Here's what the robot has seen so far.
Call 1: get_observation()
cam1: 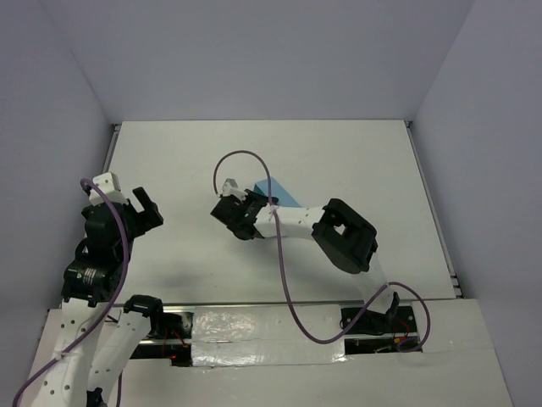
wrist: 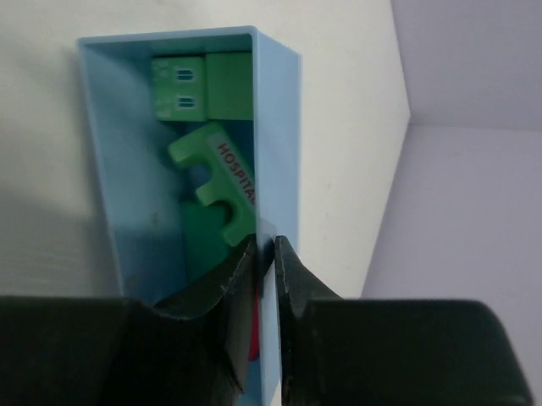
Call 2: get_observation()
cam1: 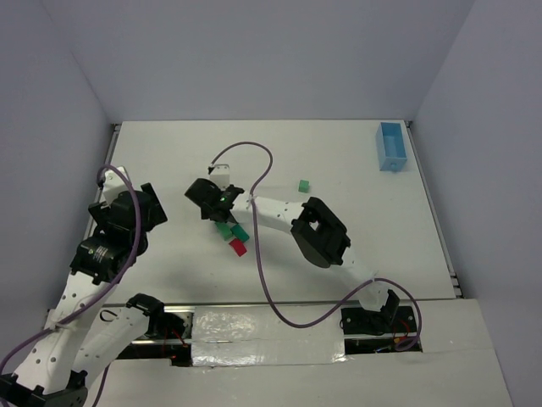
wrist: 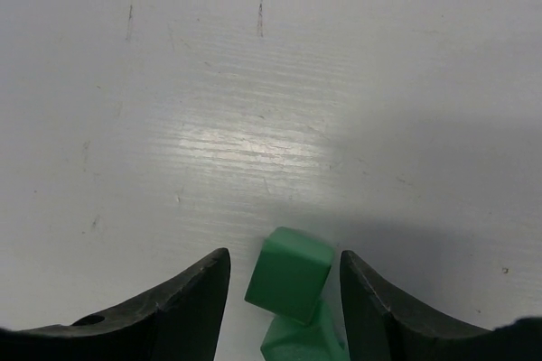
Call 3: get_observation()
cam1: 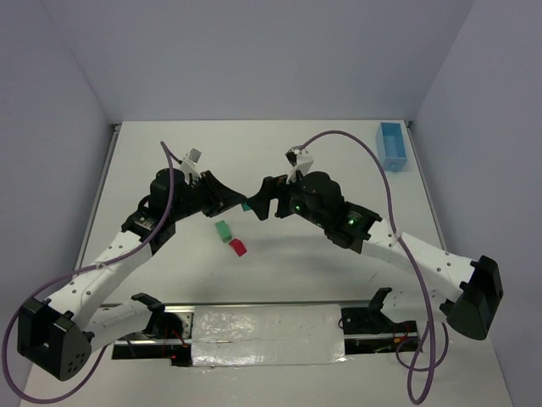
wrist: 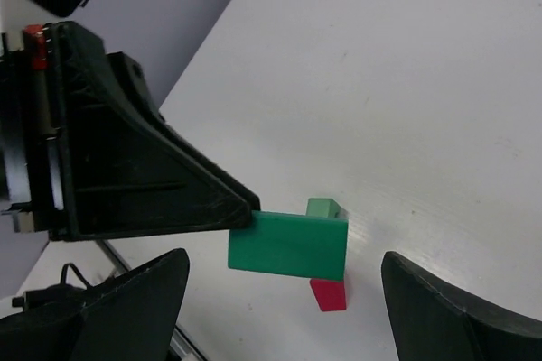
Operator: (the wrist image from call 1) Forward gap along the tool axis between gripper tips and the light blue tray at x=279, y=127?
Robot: Roughly 0.032m.
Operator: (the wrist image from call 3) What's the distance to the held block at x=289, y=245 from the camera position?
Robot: The depth is 0.179m.
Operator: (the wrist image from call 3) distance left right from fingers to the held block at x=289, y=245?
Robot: Looks like 0.002m to the right.
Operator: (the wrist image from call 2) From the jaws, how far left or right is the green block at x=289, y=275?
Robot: That's 0.003m to the right.
